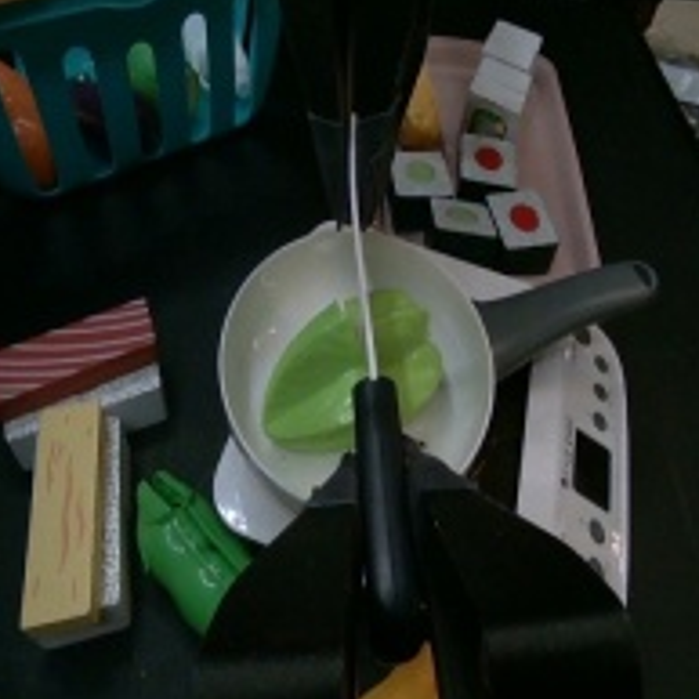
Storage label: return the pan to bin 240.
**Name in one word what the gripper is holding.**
Utensil

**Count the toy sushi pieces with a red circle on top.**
There are two toy sushi pieces with a red circle on top.

**What depth does the camera see point 95,1 at? Roughly is fine. Use a full sentence.**
In camera coordinates, point 95,1 has a depth of 274 mm.

**What's the distance from my viewpoint to point 99,226? Roughly is fine. Use a full sentence.**
The image puts point 99,226 at a depth of 335 mm.

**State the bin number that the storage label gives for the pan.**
The pan goes in bin 240.

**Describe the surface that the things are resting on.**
The things are resting on a dark, nearly black surface.

